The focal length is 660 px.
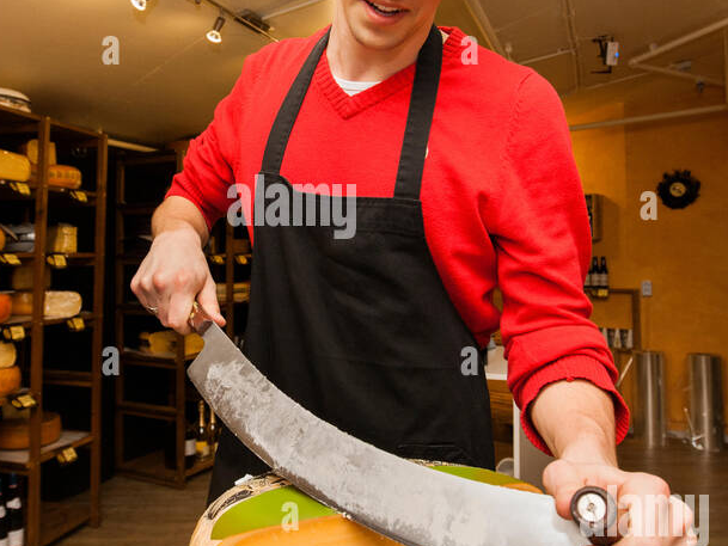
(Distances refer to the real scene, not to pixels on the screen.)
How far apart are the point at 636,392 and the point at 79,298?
17.1 ft

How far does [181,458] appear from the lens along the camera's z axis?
4900 millimetres

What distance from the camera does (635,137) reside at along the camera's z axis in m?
6.96

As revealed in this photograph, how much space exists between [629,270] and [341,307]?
6.53m

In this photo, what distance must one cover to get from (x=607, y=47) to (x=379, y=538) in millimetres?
4372

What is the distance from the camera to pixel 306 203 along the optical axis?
1.05 meters

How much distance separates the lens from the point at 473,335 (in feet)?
3.58

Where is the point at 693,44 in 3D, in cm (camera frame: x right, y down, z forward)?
(235, -166, 503)

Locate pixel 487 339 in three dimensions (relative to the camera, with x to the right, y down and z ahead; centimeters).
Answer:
(20, 11, 116)

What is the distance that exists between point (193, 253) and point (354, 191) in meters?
0.27

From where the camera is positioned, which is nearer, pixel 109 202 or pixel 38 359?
pixel 38 359

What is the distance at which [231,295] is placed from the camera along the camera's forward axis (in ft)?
15.8

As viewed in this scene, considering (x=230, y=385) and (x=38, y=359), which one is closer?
(x=230, y=385)

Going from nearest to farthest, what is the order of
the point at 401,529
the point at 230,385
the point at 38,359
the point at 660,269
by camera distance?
the point at 401,529, the point at 230,385, the point at 38,359, the point at 660,269

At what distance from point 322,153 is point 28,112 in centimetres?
306

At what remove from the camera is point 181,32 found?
3.36 m

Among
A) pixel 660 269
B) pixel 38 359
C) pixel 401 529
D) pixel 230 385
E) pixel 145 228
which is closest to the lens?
pixel 401 529

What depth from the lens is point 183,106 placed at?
15.2 ft

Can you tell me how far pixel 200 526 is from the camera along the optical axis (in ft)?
2.91

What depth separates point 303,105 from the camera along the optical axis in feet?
3.51

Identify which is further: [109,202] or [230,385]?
[109,202]

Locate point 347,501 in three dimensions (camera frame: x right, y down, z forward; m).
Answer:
(-0.03, 0.28, 0.81)

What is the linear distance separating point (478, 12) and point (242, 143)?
10.7 feet
